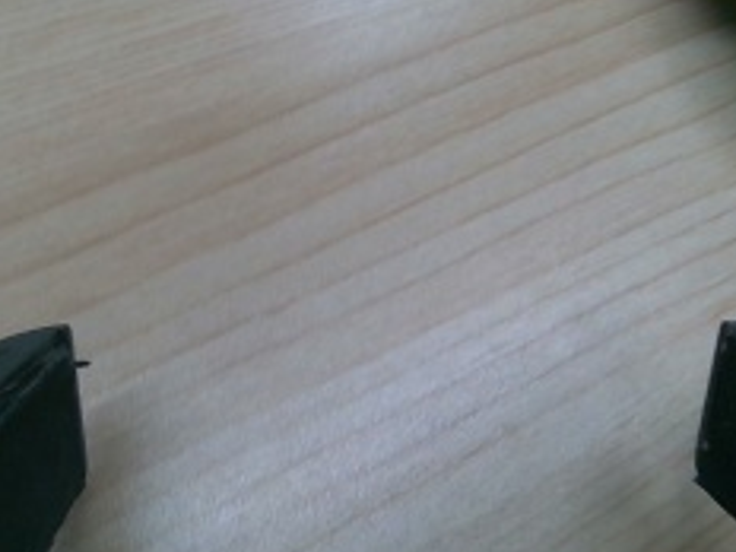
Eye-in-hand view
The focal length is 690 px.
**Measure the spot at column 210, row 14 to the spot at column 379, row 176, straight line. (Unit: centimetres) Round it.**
5 centimeters

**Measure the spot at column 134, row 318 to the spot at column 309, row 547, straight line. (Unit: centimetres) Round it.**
5 centimeters

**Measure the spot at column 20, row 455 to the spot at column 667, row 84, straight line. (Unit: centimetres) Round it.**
14 centimeters

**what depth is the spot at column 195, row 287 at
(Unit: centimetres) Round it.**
12 centimeters

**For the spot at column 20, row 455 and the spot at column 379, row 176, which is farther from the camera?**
the spot at column 379, row 176

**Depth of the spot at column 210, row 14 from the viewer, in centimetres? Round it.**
15 centimeters

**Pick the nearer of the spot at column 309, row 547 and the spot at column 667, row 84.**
the spot at column 309, row 547

